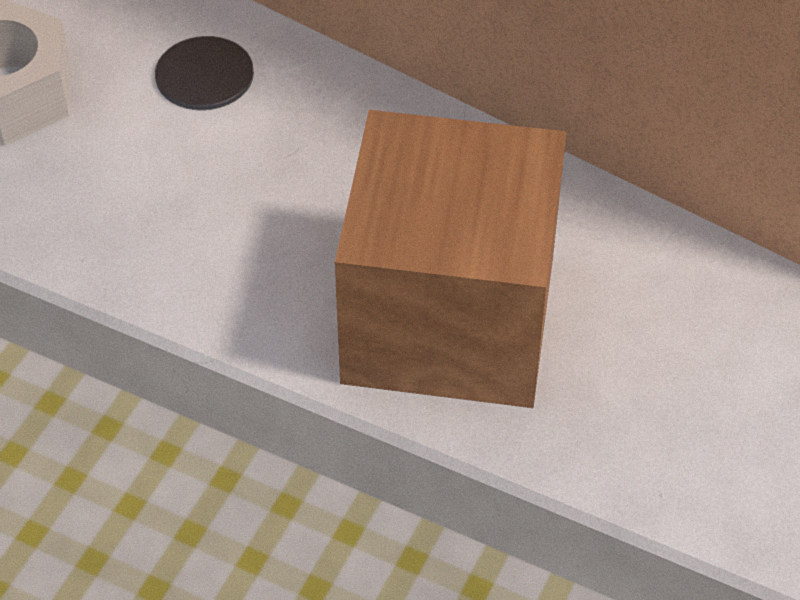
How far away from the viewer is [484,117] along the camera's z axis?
0.472 m

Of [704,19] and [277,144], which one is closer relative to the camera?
[704,19]

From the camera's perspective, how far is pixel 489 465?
1.335 feet

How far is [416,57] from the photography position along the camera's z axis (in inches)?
18.66

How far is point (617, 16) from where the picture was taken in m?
0.420

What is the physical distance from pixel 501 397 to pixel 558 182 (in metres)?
0.052

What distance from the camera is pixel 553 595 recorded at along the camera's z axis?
1453 mm

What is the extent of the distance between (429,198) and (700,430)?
8.2 centimetres

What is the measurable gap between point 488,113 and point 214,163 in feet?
0.237

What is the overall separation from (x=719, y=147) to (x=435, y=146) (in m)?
0.072

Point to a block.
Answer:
(448, 257)

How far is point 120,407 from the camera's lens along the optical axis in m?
1.563

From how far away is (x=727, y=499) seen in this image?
40.1 cm

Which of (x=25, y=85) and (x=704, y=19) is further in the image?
(x=25, y=85)

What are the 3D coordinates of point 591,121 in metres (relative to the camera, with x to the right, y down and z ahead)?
(0.047, -0.044, 0.451)

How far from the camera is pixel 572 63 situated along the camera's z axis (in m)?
0.440

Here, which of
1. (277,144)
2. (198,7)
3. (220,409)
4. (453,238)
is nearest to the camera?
(453,238)

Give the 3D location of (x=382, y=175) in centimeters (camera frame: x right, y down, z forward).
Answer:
(-0.4, -2.7, 40.0)
